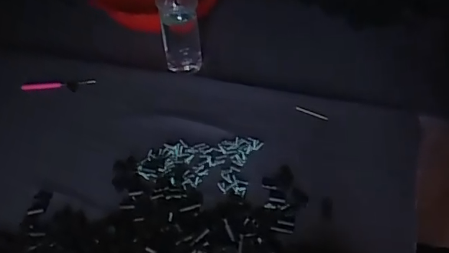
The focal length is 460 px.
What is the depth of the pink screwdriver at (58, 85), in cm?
72.3
